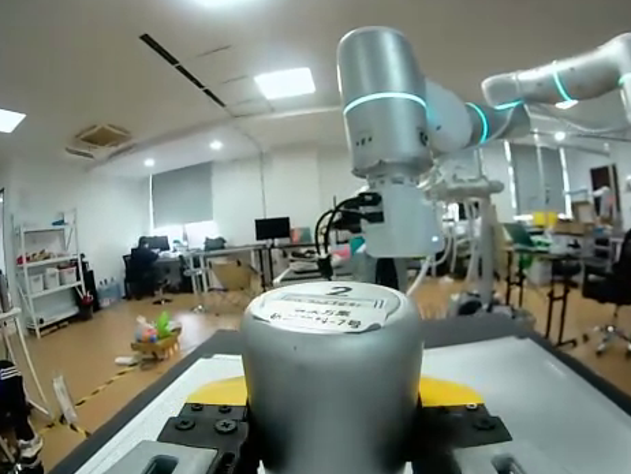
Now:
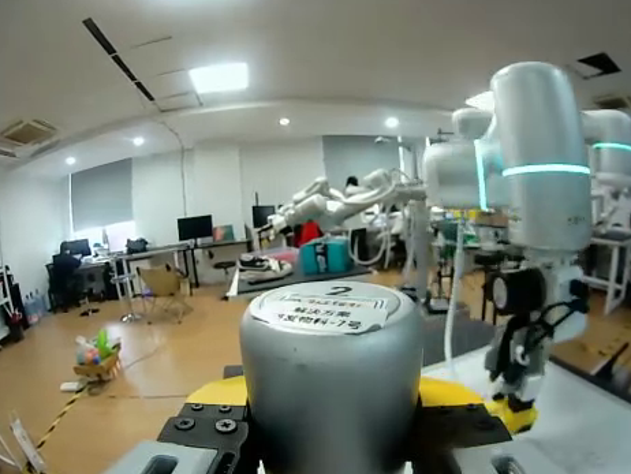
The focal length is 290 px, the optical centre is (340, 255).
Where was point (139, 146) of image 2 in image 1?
[217, 150]
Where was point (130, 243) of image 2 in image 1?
[208, 241]
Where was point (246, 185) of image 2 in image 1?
[325, 188]
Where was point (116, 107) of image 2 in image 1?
[188, 113]
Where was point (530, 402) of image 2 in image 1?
hidden
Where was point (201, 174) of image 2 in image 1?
[279, 177]
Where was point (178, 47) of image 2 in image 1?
[237, 55]
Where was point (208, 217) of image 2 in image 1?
[285, 219]
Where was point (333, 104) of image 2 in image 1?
hidden
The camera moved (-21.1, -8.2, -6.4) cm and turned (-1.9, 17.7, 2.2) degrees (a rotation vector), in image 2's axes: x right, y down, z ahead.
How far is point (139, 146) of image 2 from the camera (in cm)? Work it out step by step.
Same point in image 1: (217, 150)
Lens distortion: too large to triangulate
Depth: about 365.1 cm
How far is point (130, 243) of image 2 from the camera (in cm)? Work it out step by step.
Same point in image 1: (208, 241)
Lens distortion: too large to triangulate
Depth: about 398.0 cm
